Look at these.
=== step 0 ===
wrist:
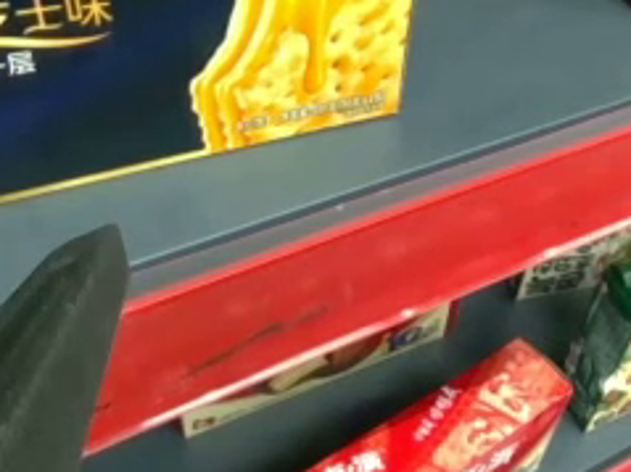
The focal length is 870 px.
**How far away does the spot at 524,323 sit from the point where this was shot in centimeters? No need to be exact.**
approximately 75 centimetres

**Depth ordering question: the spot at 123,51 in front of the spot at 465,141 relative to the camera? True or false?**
true

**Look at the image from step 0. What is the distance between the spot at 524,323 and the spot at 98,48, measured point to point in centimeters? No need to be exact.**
approximately 58 centimetres

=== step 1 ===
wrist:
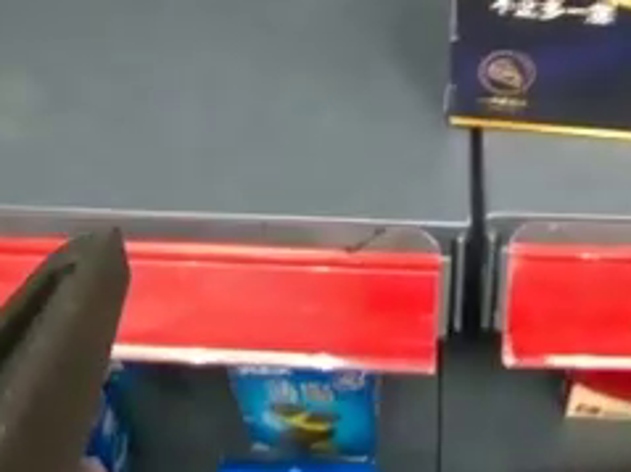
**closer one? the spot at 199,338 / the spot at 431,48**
the spot at 199,338

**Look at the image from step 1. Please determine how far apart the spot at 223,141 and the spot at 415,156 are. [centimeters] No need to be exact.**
approximately 7 centimetres

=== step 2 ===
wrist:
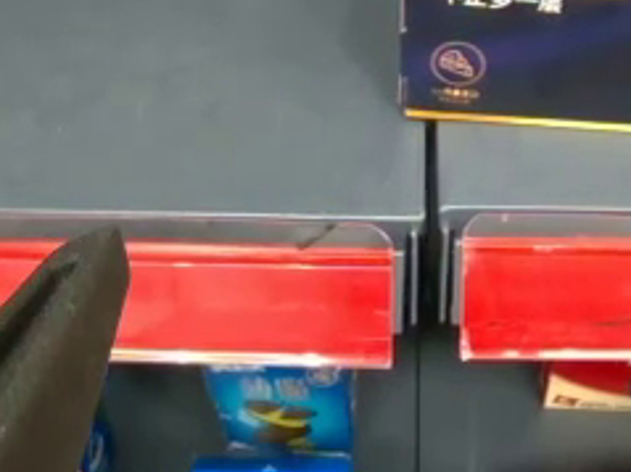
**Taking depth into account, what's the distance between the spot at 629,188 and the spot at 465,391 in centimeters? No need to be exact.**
approximately 45 centimetres

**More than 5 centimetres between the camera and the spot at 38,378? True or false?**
true

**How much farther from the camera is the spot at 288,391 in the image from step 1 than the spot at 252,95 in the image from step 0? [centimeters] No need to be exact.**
32 centimetres

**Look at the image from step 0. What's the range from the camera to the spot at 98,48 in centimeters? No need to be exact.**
approximately 24 centimetres

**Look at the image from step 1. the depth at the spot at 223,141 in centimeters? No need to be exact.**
approximately 30 centimetres

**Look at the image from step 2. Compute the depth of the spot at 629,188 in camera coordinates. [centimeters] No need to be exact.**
approximately 26 centimetres

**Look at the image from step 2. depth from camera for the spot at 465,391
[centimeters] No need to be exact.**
approximately 68 centimetres

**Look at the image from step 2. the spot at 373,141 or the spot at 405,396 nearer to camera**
the spot at 373,141

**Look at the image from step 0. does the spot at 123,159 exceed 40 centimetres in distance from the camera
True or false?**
false

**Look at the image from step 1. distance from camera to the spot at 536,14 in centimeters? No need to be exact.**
approximately 25 centimetres

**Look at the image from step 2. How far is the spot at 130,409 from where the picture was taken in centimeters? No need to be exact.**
approximately 70 centimetres

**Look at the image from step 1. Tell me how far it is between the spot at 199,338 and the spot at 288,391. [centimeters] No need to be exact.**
approximately 33 centimetres

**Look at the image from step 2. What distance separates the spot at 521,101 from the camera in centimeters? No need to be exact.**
approximately 27 centimetres

